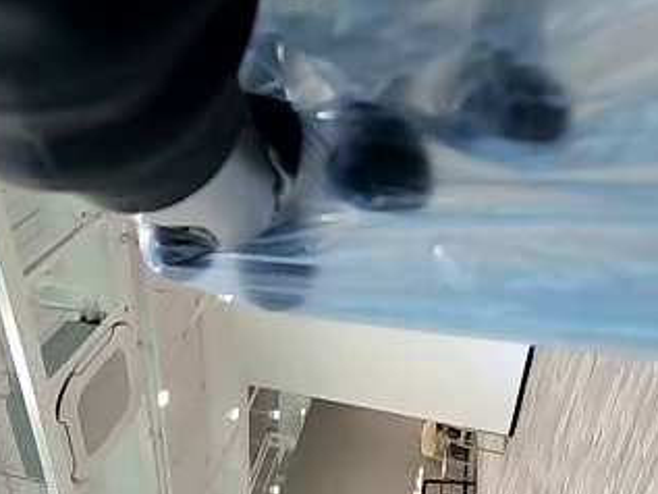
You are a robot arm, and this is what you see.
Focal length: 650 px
When you look at this photo, can you tell me which of the two, the surface at (407, 237) or the surface at (88, 144), is positioned farther away from the camera that took it? Tell me briefly.
Answer:
It would be the surface at (407, 237).
When you look at this photo, can you tell me which of the two, the surface at (221, 5) or the surface at (362, 194), is positioned farther away from the camera that took it? Tell me briefly.
Answer:
It would be the surface at (362, 194).
Is the surface at (368, 156) less than 10 centimeters away from where the picture was taken?
Answer:
no
Give me the range from the camera to the surface at (642, 100). Measure in cm. No need to be exact. Tell me briefly.
Answer:
It's about 13 centimeters away.
